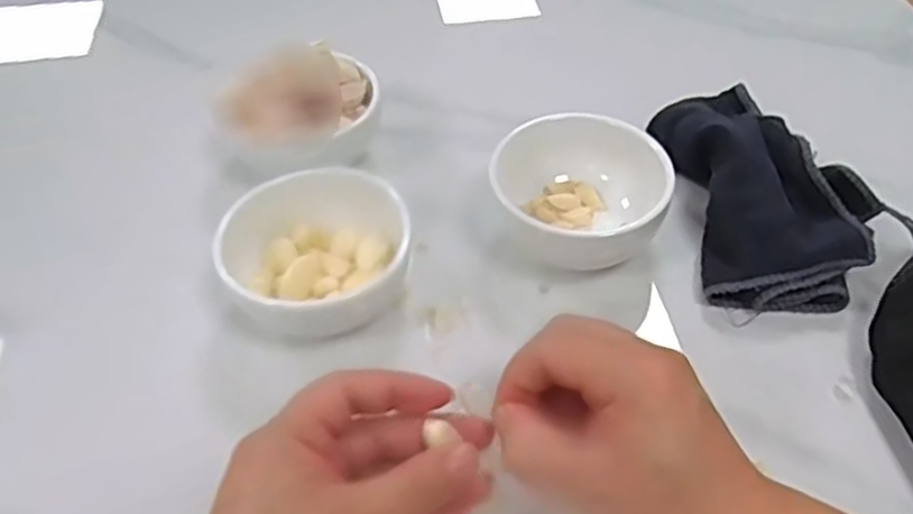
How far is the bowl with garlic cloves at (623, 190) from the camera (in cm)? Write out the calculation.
Opposite edges: (488, 179), (675, 179)
True size ≈ 10.4 cm
Size in the image = 675 - 488 = 187 px
Focal length ≈ 780 px
Distance = focal length · true size / size in the image = 780 · 10.4 / 187 = 43.4 cm
